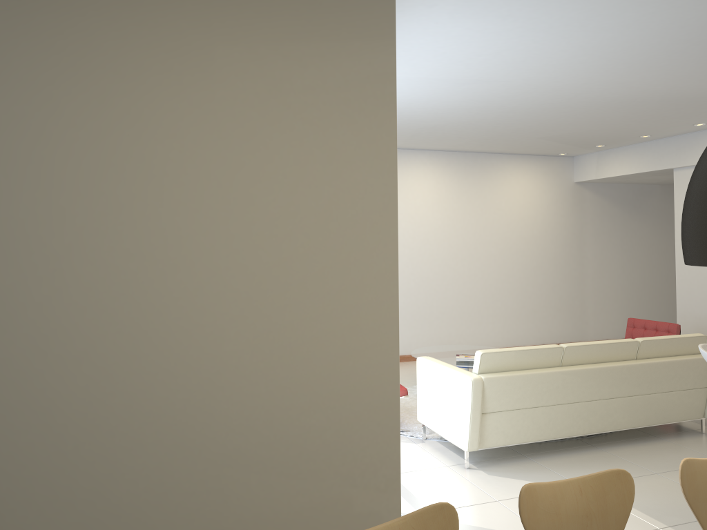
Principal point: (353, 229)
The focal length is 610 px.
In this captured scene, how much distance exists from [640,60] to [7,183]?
14.9 ft

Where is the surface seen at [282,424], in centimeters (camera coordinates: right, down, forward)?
(-30, 83, 259)

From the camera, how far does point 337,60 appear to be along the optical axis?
107 inches

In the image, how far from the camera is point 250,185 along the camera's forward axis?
2571mm

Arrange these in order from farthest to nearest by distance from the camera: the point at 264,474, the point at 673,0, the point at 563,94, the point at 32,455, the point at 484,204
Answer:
the point at 484,204 → the point at 563,94 → the point at 673,0 → the point at 264,474 → the point at 32,455

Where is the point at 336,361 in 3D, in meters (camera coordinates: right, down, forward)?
(-0.07, 0.58, 2.68)

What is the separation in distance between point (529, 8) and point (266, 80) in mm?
1973

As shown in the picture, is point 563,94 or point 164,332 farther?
point 563,94

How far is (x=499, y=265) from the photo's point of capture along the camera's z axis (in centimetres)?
971

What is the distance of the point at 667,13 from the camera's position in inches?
151

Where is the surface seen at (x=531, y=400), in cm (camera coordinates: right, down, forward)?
(142, 136, 485)

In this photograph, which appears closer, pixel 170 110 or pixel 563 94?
pixel 170 110

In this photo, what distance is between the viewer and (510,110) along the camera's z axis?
6634mm

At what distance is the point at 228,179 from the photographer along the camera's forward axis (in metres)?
2.54

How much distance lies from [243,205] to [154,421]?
931 millimetres

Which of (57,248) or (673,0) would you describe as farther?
(673,0)

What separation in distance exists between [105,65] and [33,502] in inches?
65.8

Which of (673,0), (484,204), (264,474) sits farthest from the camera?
(484,204)

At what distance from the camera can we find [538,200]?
9982mm

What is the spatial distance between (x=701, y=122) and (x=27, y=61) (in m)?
7.47

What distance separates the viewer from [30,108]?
2.30 metres

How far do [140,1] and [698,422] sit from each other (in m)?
6.13

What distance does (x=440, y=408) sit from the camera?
16.7 feet
